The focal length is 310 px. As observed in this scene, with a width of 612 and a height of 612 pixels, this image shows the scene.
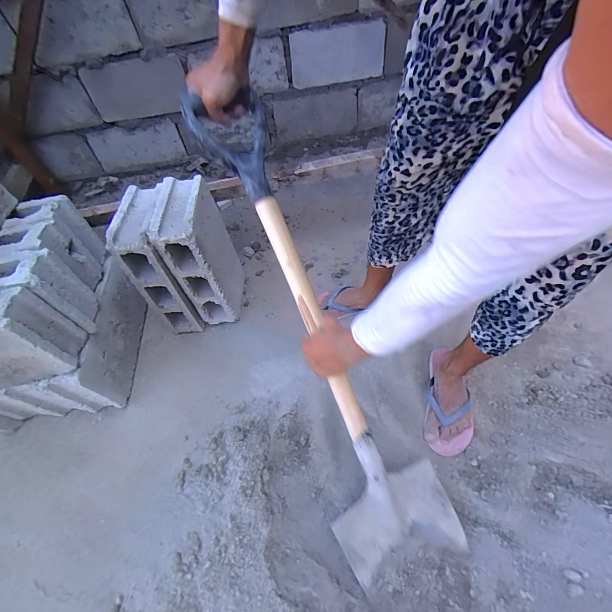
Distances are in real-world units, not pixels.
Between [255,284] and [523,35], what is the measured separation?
88.0 cm

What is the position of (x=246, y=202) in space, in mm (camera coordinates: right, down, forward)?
(-258, -450, 1359)

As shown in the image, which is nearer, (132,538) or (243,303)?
(132,538)

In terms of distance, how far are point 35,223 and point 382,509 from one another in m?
0.973

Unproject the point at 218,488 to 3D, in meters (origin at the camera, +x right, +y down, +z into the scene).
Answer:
(-0.197, 0.411, 0.704)

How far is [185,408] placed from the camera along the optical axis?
85.8 centimetres

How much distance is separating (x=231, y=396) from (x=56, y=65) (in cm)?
150.6

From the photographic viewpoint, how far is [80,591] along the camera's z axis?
0.669m

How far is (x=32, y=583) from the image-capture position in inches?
27.40

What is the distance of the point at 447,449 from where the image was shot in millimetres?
728

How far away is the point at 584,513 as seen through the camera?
58.3cm

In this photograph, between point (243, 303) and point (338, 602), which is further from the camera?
point (243, 303)

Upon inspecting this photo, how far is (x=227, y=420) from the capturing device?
0.823 meters

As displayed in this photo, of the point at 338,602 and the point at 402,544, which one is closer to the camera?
the point at 338,602

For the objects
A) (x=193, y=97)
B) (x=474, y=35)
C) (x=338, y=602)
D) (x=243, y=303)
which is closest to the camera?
(x=474, y=35)

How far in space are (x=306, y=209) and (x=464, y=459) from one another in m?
1.048

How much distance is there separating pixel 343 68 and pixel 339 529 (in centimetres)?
170.0

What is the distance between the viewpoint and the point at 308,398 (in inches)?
32.88

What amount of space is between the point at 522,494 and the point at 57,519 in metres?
1.055

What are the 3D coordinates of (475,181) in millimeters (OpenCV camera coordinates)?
(112, -83, 206)

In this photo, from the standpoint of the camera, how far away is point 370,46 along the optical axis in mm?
1371

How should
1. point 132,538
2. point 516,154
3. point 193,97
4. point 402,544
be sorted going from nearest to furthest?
point 516,154
point 193,97
point 402,544
point 132,538

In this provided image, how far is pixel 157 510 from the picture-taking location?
72.1cm
